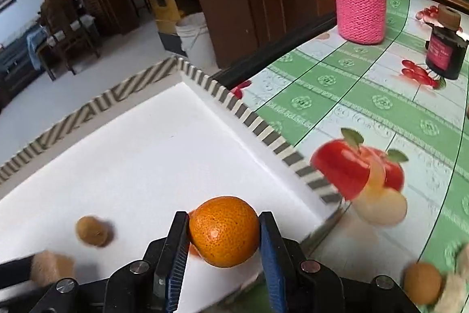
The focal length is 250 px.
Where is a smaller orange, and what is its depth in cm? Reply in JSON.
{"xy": [224, 226], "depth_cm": 10.3}
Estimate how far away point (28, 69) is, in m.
3.001
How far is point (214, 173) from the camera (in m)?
0.195
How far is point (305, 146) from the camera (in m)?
0.205
